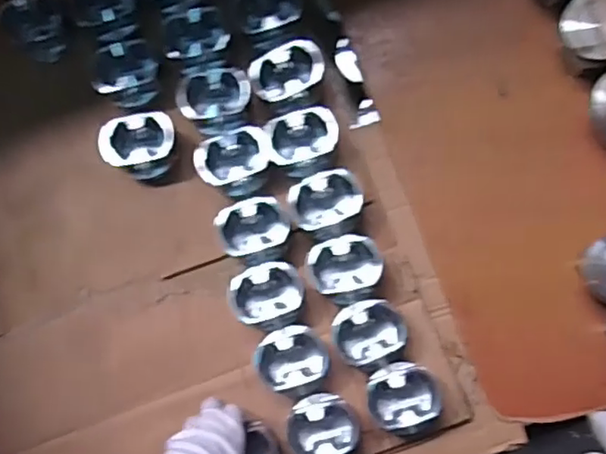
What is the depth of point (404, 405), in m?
0.619
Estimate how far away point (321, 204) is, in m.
0.651
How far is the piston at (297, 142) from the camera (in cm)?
68.5
